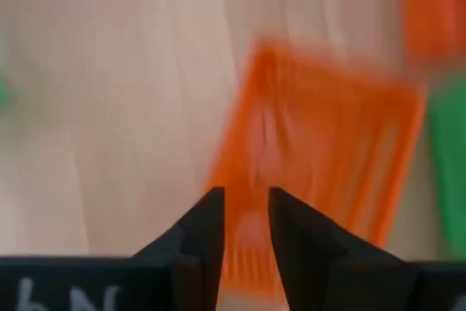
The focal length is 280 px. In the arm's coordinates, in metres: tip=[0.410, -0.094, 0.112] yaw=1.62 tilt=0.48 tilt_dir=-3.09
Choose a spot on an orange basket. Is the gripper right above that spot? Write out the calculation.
Orange basket: at (322, 133)
Going straight down, the gripper lands at: (233, 196)
Error right in the image ≈ 0.078 m
Error up in the image ≈ 0.054 m
Image right, in the arm's axes = (cos(yaw), sin(yaw)) = (cos(1.62), sin(1.62)) = (-0.049, 0.999)
Image up, in the arm's axes = (-sin(yaw), cos(yaw)) = (-0.999, -0.049)
Move = error right · image right + error up · image up = 0.078 · (-0.049, 0.999) + 0.054 · (-0.999, -0.049) = (-0.058, 0.075) m
Goal = tip + move = (0.410, -0.094) + (-0.058, 0.075) = (0.352, -0.019) m
Distance to move = √((-0.058)² + 0.075²) = 0.095 m
Lined up (within 0.02 m)? 0.095 ≥ 0.02, so no
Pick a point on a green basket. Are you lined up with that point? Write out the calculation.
Green basket: at (462, 104)
Going straight down, the gripper lands at: (233, 196)
Error right in the image ≈ 0.157 m
Error up in the image ≈ 0.063 m
Image right, in the arm's axes = (cos(yaw), sin(yaw)) = (cos(1.62), sin(1.62)) = (-0.049, 0.999)
Image up, in the arm's axes = (-sin(yaw), cos(yaw)) = (-0.999, -0.049)
Move = error right · image right + error up · image up = 0.157 · (-0.049, 0.999) + 0.063 · (-0.999, -0.049) = (-0.071, 0.154) m
Goal = tip + move = (0.410, -0.094) + (-0.071, 0.154) = (0.339, 0.060) m
Distance to move = √((-0.071)² + 0.154²) = 0.170 m
Lined up (within 0.02 m)? 0.170 ≥ 0.02, so no
